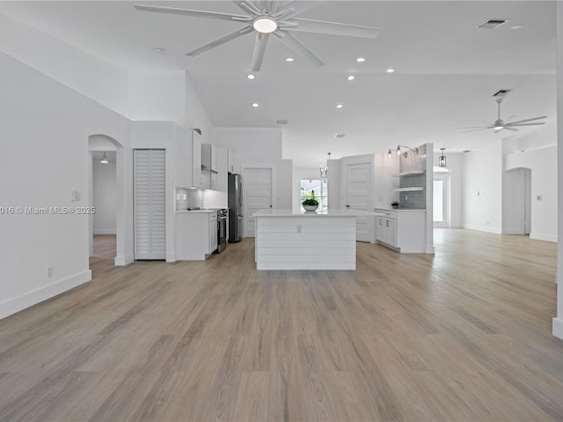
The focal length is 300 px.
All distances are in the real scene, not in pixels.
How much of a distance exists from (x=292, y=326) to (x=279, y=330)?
0.47 ft

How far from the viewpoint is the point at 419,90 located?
674 cm

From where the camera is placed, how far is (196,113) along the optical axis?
264 inches

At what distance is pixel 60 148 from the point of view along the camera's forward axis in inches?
142

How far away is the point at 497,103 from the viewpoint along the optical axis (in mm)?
7363

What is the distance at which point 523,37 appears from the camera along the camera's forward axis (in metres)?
4.39

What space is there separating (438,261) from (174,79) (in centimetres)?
602

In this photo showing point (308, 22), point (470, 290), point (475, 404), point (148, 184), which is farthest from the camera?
point (148, 184)

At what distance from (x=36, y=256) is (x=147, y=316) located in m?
1.51

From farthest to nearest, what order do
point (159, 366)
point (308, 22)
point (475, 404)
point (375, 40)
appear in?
point (375, 40)
point (308, 22)
point (159, 366)
point (475, 404)

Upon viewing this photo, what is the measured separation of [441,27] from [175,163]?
184 inches

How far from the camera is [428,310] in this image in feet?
9.66

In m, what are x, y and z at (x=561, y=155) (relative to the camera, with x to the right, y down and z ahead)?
(2.20, -0.44, 2.34)

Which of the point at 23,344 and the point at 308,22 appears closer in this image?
the point at 23,344

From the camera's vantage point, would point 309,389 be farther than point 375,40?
No

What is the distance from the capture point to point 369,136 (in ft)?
31.6

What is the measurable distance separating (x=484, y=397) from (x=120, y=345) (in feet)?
7.79

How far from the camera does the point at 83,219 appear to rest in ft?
13.3

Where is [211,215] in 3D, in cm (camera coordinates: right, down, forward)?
(-134, 9, 582)

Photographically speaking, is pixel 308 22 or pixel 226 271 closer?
pixel 308 22

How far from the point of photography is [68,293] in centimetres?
357

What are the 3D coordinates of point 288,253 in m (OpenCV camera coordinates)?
(0.12, 0.66, 4.71)

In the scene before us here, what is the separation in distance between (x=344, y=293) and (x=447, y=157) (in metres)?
11.1
